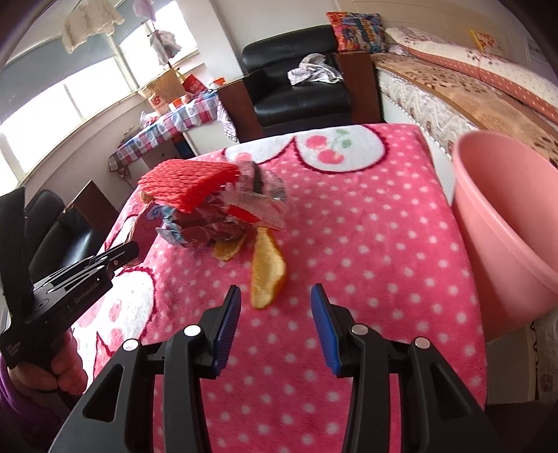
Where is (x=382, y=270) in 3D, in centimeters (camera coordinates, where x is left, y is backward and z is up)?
(-7.3, -13.7, -2.4)

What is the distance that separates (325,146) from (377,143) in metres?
0.066

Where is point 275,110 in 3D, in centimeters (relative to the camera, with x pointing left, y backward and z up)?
(1.2, -106.4, 71.2)

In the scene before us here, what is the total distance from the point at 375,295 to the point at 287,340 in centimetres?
6.5

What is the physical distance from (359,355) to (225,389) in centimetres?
9.9

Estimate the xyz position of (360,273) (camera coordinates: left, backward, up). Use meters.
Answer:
(-0.058, -0.143, -0.026)

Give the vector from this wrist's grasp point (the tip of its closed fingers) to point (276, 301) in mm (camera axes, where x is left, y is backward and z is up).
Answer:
(2, -21, -10)

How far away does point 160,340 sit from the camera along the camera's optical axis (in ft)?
0.502

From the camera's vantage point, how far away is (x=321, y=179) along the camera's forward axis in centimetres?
22.0

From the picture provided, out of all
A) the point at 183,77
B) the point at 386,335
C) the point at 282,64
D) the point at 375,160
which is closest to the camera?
the point at 386,335

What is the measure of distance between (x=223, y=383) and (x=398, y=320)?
0.398 ft

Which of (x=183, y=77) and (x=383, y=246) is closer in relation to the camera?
(x=383, y=246)

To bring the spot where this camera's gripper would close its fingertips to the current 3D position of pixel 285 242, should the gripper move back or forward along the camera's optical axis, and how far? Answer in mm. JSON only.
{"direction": "forward", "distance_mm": 55}

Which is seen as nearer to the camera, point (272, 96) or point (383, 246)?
point (383, 246)

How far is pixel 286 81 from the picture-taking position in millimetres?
1210

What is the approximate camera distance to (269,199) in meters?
0.172

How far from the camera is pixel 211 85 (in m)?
1.203

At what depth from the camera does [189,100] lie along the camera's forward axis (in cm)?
122.4

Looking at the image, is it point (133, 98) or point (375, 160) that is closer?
point (375, 160)

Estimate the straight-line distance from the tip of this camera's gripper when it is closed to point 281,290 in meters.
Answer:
0.026

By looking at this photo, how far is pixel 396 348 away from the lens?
0.071 m

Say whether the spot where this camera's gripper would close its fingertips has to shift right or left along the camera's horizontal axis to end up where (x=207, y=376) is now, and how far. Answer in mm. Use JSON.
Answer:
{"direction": "left", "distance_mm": 27}

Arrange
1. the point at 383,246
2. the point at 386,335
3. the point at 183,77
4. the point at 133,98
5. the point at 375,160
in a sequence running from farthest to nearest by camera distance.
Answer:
the point at 133,98 → the point at 183,77 → the point at 375,160 → the point at 383,246 → the point at 386,335

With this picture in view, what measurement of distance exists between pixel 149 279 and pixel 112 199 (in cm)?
191.9

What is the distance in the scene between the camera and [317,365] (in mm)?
111

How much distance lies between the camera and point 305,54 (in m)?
1.119

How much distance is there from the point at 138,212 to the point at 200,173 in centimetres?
24.9
